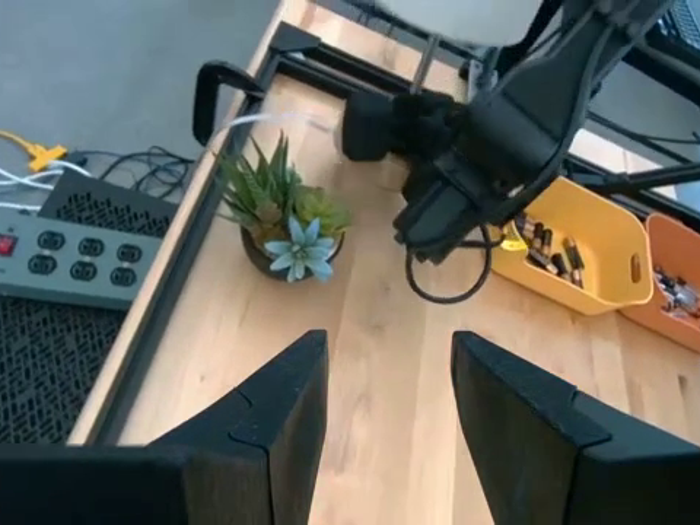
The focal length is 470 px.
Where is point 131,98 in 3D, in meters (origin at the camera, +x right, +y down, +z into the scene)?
(-0.727, -0.548, 1.582)

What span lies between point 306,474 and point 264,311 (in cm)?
40.0

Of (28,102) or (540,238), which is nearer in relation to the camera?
(540,238)

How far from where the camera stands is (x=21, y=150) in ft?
4.469

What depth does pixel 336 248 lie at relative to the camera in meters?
0.459

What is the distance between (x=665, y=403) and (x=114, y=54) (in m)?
1.846

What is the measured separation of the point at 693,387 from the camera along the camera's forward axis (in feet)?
2.044

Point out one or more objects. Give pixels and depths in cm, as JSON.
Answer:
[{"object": "power strip", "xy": [60, 255], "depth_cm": 65.2}]

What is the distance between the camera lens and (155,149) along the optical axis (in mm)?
1512

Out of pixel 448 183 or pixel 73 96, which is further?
pixel 73 96

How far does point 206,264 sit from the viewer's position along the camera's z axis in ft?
1.543

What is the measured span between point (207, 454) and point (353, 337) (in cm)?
45.5

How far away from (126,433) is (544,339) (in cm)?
46.5

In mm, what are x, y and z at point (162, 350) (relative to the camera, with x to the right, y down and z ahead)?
(-165, 78, 418)

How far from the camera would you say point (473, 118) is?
330 mm

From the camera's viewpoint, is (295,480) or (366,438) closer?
(295,480)

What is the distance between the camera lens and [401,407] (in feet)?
1.540

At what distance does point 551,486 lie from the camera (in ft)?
0.212
